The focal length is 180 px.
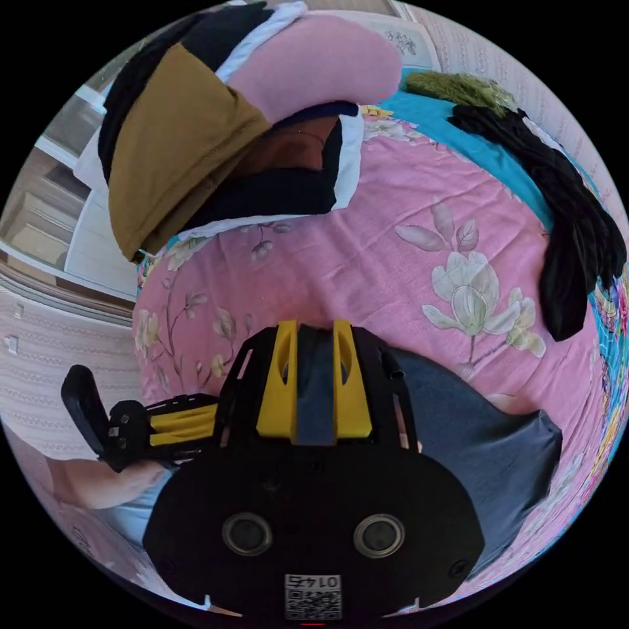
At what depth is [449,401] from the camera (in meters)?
0.130

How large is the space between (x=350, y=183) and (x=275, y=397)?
24.0 centimetres

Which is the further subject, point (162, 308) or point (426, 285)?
point (162, 308)

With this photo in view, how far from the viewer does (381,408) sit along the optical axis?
0.065m

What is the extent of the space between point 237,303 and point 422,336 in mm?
207

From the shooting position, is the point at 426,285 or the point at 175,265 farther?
the point at 175,265

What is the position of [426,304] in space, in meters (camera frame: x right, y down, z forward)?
(0.102, -0.016, 0.151)

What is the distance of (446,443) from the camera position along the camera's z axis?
0.122 m

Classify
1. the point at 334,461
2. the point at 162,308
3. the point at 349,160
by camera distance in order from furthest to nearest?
the point at 162,308
the point at 349,160
the point at 334,461

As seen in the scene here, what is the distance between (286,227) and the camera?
0.211m

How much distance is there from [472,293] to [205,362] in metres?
0.315

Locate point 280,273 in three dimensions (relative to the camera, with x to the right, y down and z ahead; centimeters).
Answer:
(-4.0, -5.4, 20.2)

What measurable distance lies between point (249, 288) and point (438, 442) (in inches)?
10.22

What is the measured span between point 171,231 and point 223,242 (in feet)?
0.383

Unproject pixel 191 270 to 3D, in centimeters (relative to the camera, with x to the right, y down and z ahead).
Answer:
(-20.8, -8.6, 26.1)

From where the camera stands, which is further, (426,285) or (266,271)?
(266,271)

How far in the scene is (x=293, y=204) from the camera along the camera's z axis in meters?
0.181

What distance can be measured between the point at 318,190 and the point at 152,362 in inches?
15.70

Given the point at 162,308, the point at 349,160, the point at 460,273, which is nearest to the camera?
the point at 460,273

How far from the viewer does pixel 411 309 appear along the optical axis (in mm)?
155

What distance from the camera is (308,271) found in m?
0.192

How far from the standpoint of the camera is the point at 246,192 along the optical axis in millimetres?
161

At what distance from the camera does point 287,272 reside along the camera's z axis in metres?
0.199
